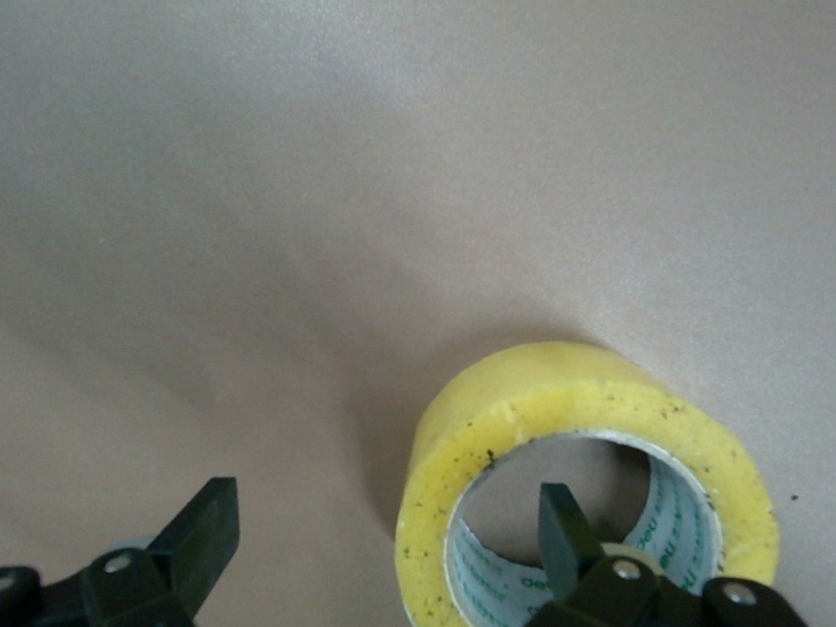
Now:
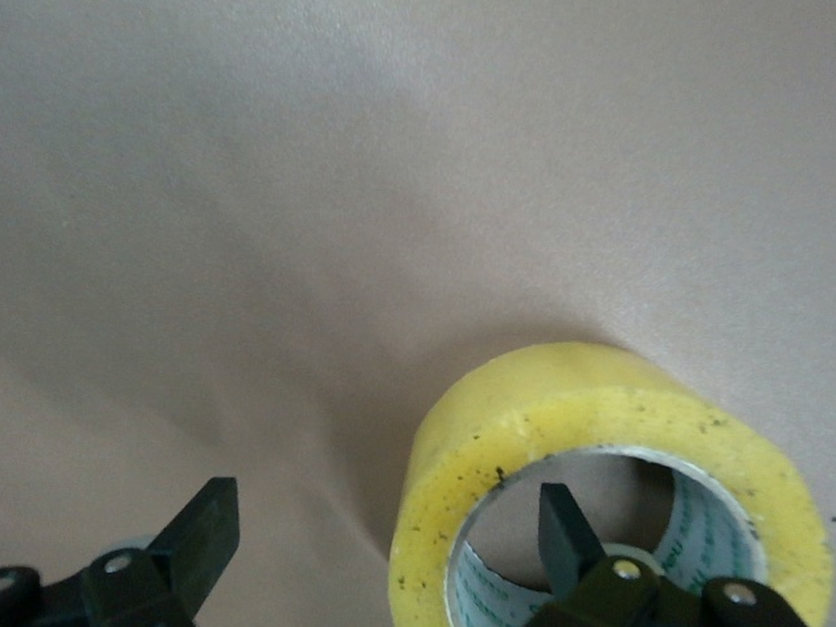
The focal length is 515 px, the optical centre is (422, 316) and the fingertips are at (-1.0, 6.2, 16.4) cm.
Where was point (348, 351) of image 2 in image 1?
[355, 351]
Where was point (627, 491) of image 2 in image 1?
[608, 474]
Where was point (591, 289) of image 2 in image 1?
[573, 293]
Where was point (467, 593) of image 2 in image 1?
[465, 565]
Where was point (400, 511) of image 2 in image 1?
[405, 490]
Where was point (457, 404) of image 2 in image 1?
[453, 396]
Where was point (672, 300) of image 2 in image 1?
[645, 303]
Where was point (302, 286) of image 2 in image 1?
[311, 292]
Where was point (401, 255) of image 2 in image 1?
[402, 265]
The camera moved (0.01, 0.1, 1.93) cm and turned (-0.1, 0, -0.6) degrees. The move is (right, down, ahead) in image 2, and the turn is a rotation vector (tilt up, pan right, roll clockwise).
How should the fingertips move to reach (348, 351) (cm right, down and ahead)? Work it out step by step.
Same point in image 1: (355, 351)
Lens distortion: small
With the camera's turn undone = (355, 351) rotated by (0.1, 0, 0.6) degrees = (355, 349)
Shift in x = 355 - 348 = 7 px, too small to triangulate
Depth by eye ~ 16.8 cm
Right of the camera = (x - centre x) * depth / focal length = (348 - 422) * 16.8 / 515 = -2.4 cm
Down from the camera = (y - centre y) * depth / focal length = (351 - 316) * 16.8 / 515 = 1.1 cm
Offset = (right, down, depth) - fingertips = (-2.4, 1.1, 16.8) - (-1.0, 6.2, 16.4) = (-1.4, -5.1, 0.4) cm
Between the fingers? no
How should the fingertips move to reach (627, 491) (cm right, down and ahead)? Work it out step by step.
Same point in image 1: (608, 474)
Lens distortion: small
With the camera's turn undone = (608, 474) rotated by (0.1, 0, 0.6) degrees = (606, 475)
Shift in x = 606 - 627 = -21 px
Pixels from centre = 606 - 422 = 184 px
Depth = (focal length * move right - pixels from centre * move ahead) / shift = (515 * 0.01 - 184 * 1.93) / (-21) = (5.15 - 355.12) / (-21) = -349.97 / (-21) = 16.7 cm
Right of the camera = (x - centre x) * depth / focal length = (627 - 422) * 16.7 / 515 = 6.6 cm
Down from the camera = (y - centre y) * depth / focal length = (491 - 316) * 16.7 / 515 = 5.7 cm
Offset = (right, down, depth) - fingertips = (6.6, 5.7, 16.7) - (-1.0, 6.2, 16.4) = (7.6, -0.5, 0.3) cm
Between the fingers? no
